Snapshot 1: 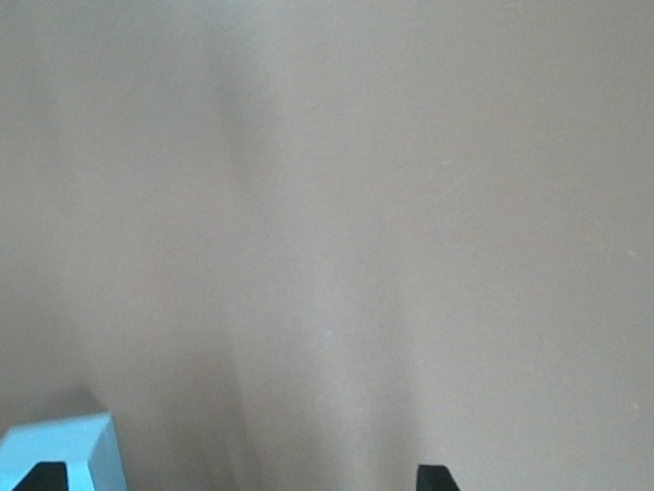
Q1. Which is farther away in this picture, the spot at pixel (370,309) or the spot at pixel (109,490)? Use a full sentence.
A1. When the spot at pixel (370,309) and the spot at pixel (109,490) are compared by camera distance, the farther is the spot at pixel (370,309).

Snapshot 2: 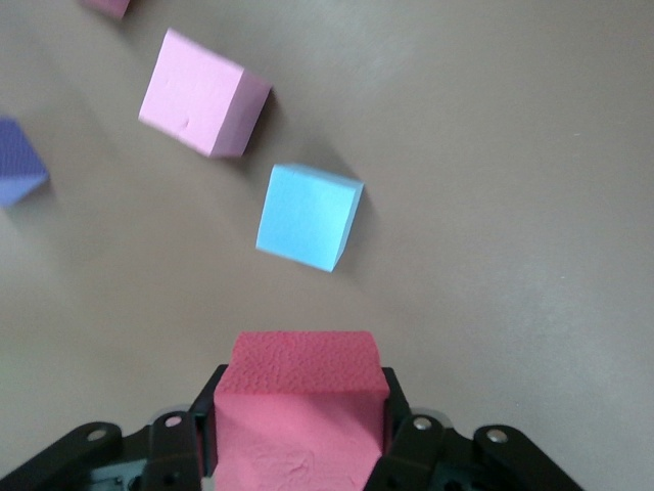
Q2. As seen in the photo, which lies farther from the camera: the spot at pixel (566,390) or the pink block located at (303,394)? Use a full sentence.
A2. When the spot at pixel (566,390) and the pink block located at (303,394) are compared by camera distance, the farther is the spot at pixel (566,390).

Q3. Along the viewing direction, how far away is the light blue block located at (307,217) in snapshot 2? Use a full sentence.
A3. The camera is separated from the light blue block located at (307,217) in snapshot 2 by 27.3 centimeters.

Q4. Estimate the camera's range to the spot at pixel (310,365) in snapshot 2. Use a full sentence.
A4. The spot at pixel (310,365) in snapshot 2 lies at roughly 14.3 centimeters from the camera.

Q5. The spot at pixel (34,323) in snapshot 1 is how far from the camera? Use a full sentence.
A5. The spot at pixel (34,323) in snapshot 1 sits 31.8 centimeters from the camera.

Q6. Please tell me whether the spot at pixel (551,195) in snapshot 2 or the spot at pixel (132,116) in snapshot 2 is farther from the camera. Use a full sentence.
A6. Between the spot at pixel (551,195) in snapshot 2 and the spot at pixel (132,116) in snapshot 2, the more distant from the lens is the spot at pixel (132,116) in snapshot 2.

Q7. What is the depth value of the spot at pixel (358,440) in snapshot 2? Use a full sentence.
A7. The distance from the camera to the spot at pixel (358,440) in snapshot 2 is 12.8 centimeters.

